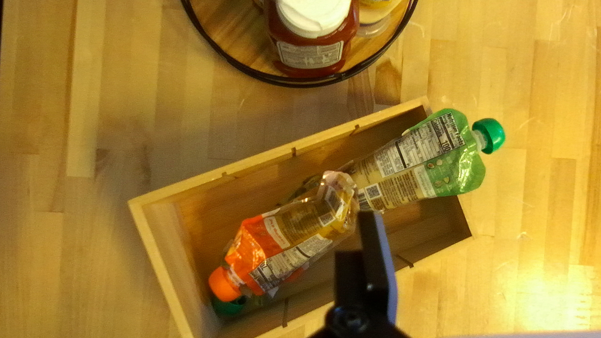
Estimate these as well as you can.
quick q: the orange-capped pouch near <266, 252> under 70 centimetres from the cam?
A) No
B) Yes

B

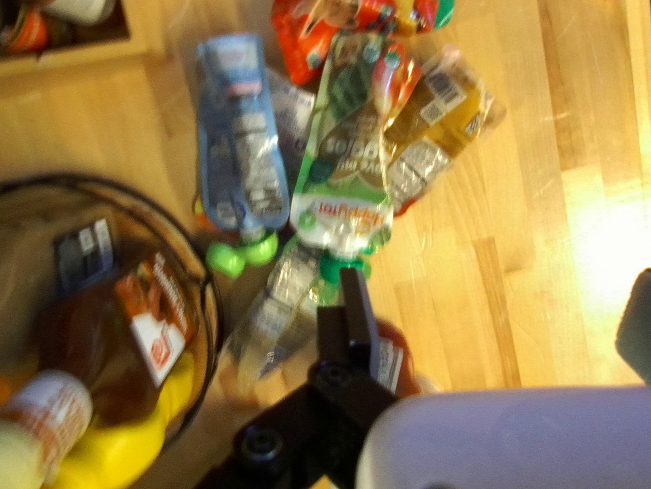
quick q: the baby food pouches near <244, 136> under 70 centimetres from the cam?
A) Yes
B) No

A

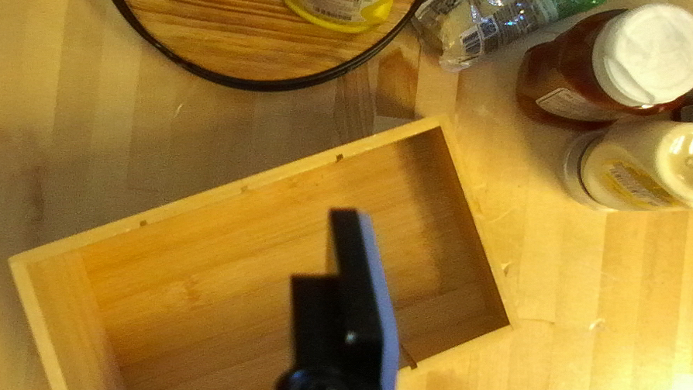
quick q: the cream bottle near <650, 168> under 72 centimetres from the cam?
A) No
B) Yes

B

